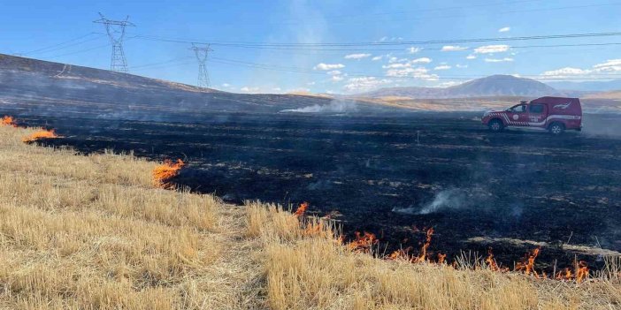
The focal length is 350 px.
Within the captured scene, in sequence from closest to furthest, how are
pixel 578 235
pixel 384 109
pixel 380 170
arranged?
pixel 578 235 < pixel 380 170 < pixel 384 109

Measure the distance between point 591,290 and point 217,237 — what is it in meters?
5.90

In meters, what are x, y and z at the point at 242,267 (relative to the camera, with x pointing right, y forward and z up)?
(-1.03, 5.38, -1.71)

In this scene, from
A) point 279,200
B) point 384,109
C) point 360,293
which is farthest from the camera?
point 384,109

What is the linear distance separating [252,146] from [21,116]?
88.4 ft

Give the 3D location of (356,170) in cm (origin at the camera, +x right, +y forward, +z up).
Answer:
(173, 1321, -59)

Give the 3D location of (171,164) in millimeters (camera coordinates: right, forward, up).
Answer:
(-5575, 14180, -389)

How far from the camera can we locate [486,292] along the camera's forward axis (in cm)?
441

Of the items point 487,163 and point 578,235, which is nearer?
point 578,235

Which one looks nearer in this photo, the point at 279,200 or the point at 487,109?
the point at 279,200

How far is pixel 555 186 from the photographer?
1072cm

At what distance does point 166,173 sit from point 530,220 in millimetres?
11130

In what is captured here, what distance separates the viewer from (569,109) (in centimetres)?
2177

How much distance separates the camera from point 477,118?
35594 millimetres

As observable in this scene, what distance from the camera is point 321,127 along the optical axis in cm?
2812

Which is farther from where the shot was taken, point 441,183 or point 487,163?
point 487,163

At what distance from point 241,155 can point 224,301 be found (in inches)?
482

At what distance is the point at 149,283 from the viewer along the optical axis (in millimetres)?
4645

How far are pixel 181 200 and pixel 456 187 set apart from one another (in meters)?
7.88

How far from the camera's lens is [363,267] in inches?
209

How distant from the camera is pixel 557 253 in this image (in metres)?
6.22

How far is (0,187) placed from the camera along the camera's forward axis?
8602mm

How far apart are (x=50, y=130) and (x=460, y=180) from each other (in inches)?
1001
